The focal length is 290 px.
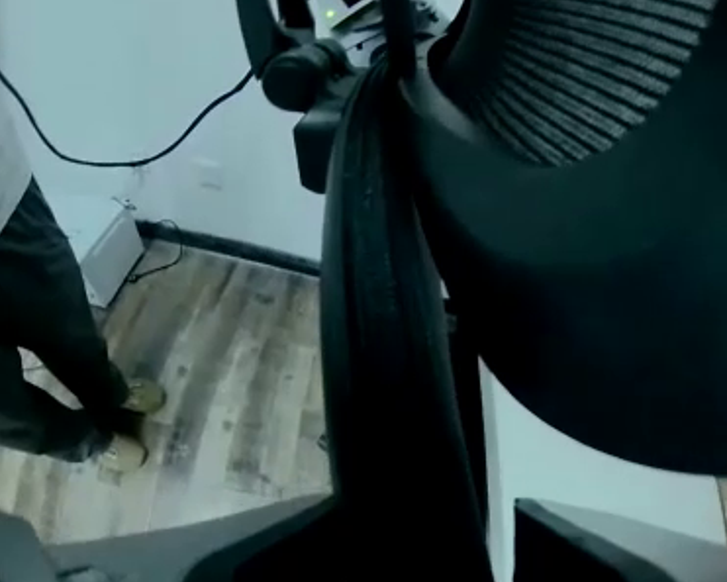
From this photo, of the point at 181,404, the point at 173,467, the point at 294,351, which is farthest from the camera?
the point at 294,351

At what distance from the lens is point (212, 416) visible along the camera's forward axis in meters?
0.938

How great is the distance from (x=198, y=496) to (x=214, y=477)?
80 millimetres

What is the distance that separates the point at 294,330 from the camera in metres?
1.215

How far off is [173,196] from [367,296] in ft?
4.553

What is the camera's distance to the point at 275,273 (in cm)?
136.7

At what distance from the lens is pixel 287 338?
118.7cm

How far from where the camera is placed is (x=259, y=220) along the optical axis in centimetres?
119.9

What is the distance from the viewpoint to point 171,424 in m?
0.890

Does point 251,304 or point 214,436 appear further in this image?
point 251,304

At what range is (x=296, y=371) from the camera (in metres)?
1.108

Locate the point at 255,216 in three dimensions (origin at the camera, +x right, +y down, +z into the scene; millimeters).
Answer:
(-425, -296, 1190)

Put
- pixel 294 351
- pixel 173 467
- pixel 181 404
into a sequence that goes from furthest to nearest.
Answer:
pixel 294 351 > pixel 181 404 > pixel 173 467

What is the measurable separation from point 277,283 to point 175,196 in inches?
21.78

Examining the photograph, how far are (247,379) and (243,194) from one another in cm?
67.2

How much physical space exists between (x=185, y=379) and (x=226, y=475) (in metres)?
0.367

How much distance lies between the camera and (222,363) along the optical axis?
106.2 centimetres

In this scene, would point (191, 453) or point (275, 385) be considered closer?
point (191, 453)

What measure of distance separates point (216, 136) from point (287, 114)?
0.867 feet

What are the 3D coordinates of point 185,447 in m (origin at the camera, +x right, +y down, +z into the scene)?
(-0.610, 0.478, 0.854)

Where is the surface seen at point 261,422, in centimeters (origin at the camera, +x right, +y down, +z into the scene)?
(-36.6, 43.5, 96.1)

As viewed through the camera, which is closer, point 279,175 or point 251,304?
point 279,175

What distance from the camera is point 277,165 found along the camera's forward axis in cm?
101.9
